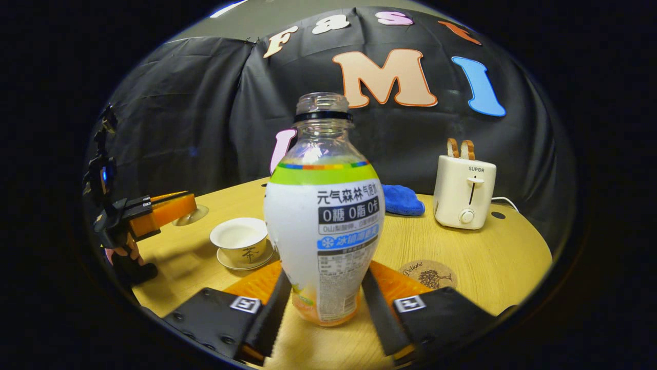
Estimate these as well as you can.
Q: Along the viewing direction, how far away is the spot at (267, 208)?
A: 74 millimetres from the camera.
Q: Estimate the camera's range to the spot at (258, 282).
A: The depth is 91 millimetres.
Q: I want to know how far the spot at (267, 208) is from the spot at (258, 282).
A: About 68 millimetres.
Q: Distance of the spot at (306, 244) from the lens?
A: 68 millimetres.
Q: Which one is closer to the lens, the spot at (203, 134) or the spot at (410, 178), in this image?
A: Should be the spot at (410, 178).
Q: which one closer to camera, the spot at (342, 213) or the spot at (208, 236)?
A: The spot at (342, 213) is closer.
